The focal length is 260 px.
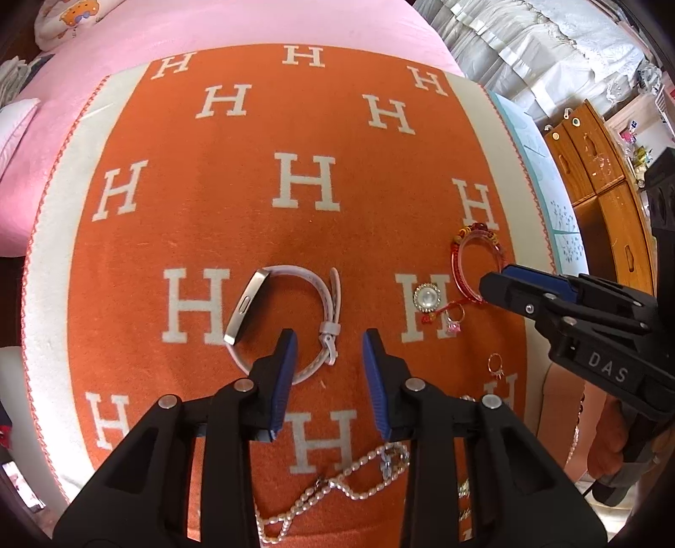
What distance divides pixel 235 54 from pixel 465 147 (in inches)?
10.70

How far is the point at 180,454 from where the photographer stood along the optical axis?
0.052 meters

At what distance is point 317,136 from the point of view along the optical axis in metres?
0.188

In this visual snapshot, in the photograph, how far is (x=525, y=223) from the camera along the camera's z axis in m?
0.214

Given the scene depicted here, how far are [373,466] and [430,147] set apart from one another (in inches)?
10.37

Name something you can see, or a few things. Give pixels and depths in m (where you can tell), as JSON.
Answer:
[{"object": "round pearl brooch", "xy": [426, 297], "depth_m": 0.171}, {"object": "pearl necklace", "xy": [337, 484]}, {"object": "orange blanket", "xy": [252, 210], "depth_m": 0.163}, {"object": "pink stone", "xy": [454, 320], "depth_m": 0.171}, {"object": "pink smartwatch", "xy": [287, 320], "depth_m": 0.151}]

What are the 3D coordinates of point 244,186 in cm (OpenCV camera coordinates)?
(-6.0, -5.4, 16.6)

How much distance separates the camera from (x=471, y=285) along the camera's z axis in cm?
18.1

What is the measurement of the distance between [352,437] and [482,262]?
16.5 centimetres

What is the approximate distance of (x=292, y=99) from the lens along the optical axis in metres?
0.195

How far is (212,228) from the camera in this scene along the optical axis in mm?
155

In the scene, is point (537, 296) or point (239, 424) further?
point (537, 296)

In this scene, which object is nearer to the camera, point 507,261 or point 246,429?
point 246,429

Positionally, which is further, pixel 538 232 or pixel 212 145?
pixel 538 232

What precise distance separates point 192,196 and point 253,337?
0.104m

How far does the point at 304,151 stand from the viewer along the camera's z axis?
18.2cm

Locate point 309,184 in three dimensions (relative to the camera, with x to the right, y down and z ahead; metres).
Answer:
(-0.015, -0.057, 0.175)

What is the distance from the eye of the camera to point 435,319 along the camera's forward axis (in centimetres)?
16.8
